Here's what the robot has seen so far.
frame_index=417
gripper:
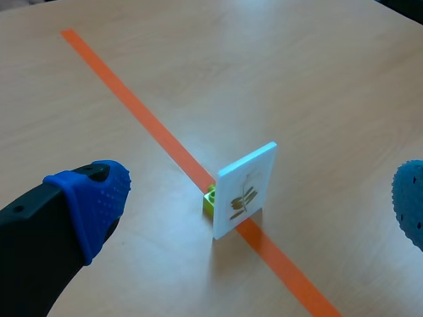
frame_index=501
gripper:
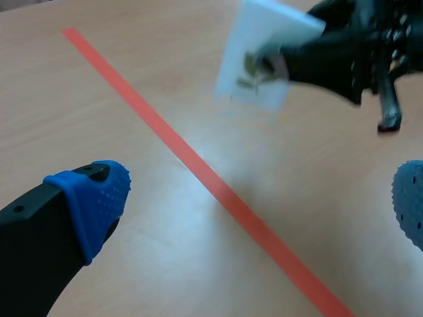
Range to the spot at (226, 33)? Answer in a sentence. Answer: It's 20.8 inches away.
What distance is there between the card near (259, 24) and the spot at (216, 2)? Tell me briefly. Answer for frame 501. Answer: 15.7 inches or so.
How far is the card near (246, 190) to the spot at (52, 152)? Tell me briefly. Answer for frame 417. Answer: Somewhere around 8.4 inches.
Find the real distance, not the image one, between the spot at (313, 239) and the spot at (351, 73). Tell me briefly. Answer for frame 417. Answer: Straight line: 11.9 inches.
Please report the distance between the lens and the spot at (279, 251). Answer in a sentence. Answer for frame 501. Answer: It's about 12.0 inches away.
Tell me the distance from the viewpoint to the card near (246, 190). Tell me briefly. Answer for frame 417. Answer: Around 11.5 inches.
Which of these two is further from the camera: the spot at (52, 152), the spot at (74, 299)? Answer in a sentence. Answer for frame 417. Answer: The spot at (52, 152) sits farther back.
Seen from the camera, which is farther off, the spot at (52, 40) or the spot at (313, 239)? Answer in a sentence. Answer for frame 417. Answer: That's the spot at (52, 40).
